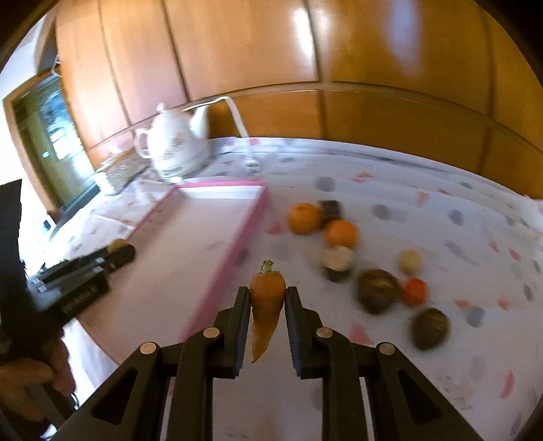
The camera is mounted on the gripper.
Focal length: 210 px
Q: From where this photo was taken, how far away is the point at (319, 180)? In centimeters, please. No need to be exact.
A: 32
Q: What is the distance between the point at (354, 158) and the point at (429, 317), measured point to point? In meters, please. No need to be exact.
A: 0.33
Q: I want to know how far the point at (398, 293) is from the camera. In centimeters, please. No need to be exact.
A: 17
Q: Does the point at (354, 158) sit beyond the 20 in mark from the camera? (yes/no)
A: No.
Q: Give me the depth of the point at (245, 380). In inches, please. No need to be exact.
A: 6
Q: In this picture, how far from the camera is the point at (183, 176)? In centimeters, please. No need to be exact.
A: 46
